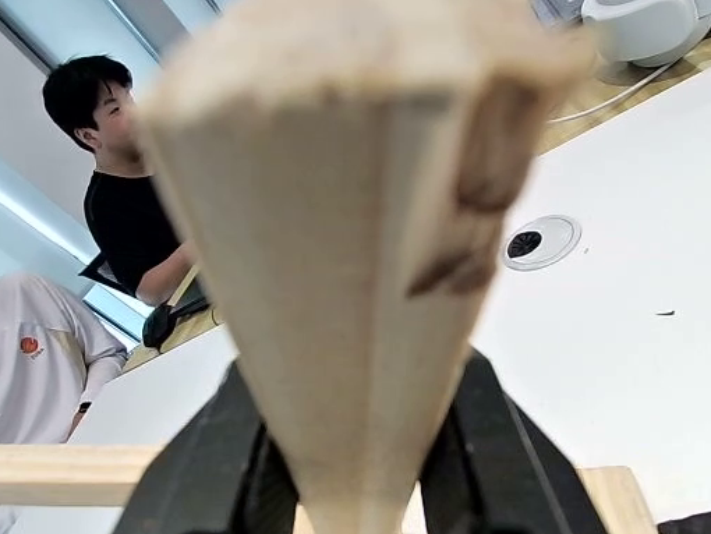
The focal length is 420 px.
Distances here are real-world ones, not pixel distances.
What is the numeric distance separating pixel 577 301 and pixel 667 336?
0.182 ft

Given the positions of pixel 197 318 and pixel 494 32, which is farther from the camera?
pixel 197 318

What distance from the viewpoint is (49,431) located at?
91.0 centimetres

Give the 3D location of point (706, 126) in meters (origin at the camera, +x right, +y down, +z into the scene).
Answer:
(0.249, -0.099, 0.310)

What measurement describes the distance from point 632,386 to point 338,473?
0.205 meters

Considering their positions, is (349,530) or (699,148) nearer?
(349,530)

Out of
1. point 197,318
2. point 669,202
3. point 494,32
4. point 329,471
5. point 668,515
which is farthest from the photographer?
point 197,318

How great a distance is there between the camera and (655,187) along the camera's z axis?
0.974 ft

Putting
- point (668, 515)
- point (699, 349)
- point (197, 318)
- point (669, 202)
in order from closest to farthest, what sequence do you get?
point (668, 515)
point (699, 349)
point (669, 202)
point (197, 318)

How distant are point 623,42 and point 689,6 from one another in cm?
5.6

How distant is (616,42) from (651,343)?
31.4 cm

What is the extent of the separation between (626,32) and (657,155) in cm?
14.1

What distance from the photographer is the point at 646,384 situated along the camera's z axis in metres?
0.206

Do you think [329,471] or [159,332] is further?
[159,332]

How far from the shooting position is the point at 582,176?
0.351 m

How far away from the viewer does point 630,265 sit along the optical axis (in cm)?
26.2

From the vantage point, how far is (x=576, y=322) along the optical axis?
25.5 cm

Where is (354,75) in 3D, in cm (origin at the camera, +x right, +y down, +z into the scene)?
(0.0, -1.6, 3.8)

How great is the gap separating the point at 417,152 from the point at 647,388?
0.227 meters

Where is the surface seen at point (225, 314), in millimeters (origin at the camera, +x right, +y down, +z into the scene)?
(-16, 6, 51)

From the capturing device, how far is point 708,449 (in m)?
0.170

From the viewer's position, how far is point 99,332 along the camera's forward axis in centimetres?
106.4

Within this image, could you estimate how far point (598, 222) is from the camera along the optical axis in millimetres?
305
